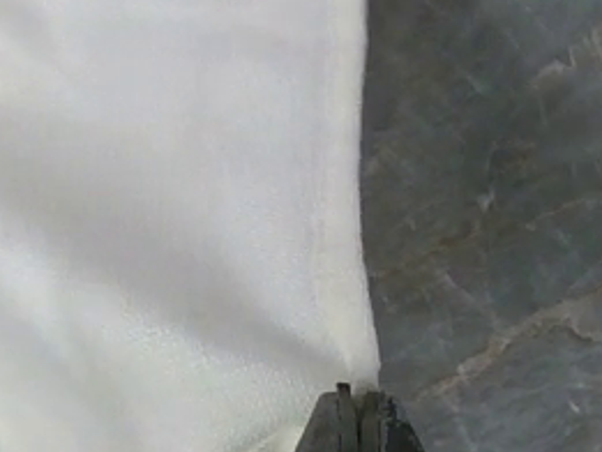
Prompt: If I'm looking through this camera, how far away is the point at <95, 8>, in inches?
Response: 11.9 in

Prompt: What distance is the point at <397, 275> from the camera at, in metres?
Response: 0.279 m

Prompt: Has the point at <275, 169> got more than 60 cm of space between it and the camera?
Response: no

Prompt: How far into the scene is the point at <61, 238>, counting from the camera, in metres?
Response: 0.285 m

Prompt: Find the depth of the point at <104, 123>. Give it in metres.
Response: 0.295 m

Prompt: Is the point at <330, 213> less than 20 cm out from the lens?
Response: no

